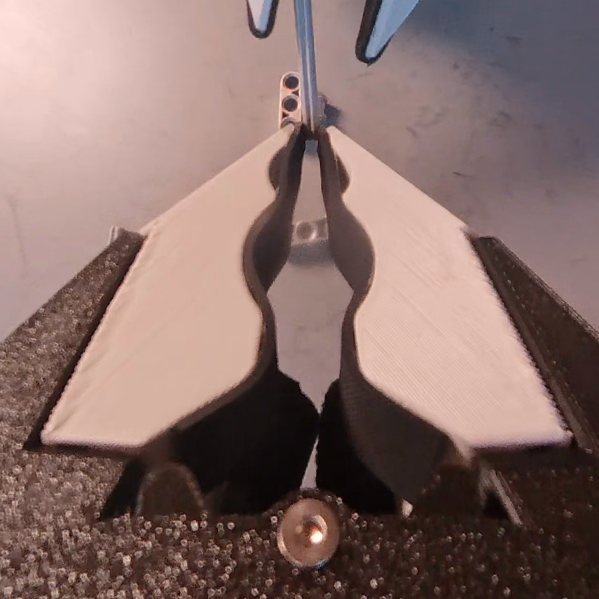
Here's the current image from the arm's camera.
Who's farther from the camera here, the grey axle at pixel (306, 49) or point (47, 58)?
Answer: Point (47, 58)
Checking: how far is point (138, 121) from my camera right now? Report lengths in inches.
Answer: 7.3 in
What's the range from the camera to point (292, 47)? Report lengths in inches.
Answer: 7.0 in
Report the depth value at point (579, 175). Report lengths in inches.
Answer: 6.5 in
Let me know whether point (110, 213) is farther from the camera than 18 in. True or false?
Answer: False
